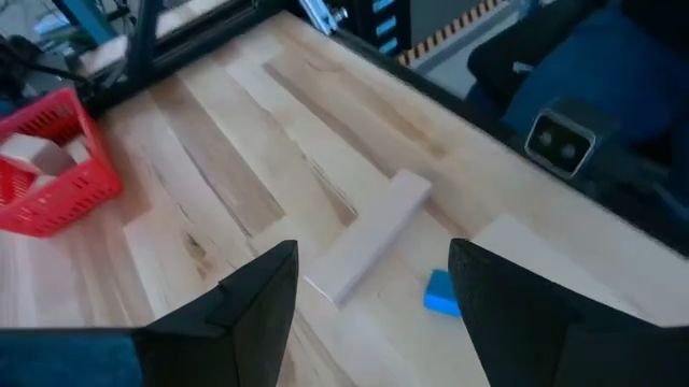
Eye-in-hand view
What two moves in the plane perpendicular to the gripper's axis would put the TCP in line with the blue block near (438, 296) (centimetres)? Right: 5.0 cm / down: 8.6 cm.
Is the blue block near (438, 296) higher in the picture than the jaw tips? No.
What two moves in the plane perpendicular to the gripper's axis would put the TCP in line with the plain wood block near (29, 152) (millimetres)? Left: 355 mm / down: 27 mm.
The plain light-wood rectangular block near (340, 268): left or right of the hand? Left.
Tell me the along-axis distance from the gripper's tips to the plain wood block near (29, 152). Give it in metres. Approximately 0.269 m.
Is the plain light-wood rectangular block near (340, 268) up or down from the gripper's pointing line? Down.
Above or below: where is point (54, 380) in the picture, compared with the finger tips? Below.
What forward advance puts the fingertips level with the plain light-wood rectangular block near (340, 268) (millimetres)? Approximately 127 mm.
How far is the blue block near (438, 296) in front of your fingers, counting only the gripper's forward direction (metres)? Approximately 0.099 m.
